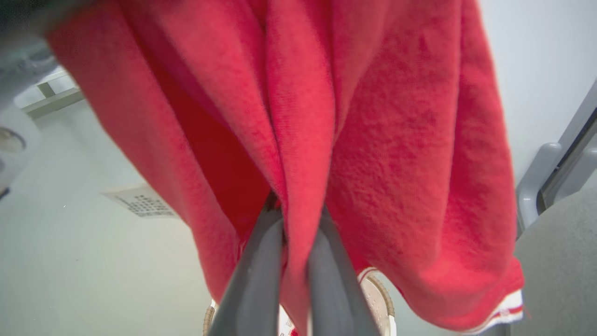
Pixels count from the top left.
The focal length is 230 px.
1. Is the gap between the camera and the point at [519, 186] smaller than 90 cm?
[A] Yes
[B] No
[A] Yes
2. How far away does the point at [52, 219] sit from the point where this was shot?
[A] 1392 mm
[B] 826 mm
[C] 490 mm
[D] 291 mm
[B] 826 mm
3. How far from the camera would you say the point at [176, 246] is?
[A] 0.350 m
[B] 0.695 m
[B] 0.695 m
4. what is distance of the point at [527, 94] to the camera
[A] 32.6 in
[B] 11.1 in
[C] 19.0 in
[C] 19.0 in
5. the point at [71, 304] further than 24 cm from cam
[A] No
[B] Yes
[B] Yes
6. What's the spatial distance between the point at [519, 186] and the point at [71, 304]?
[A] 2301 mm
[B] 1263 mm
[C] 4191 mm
[B] 1263 mm
